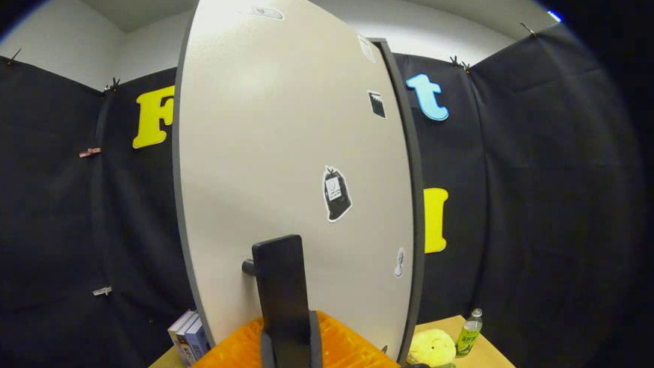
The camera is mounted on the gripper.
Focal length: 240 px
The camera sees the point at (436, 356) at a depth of 495 millimeters.
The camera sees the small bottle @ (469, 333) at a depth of 513 millimeters.
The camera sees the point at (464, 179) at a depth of 1035 millimeters.
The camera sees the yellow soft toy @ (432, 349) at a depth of 523 millimeters.
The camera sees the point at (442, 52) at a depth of 1095 millimeters.
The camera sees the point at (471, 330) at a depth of 514 millimeters.
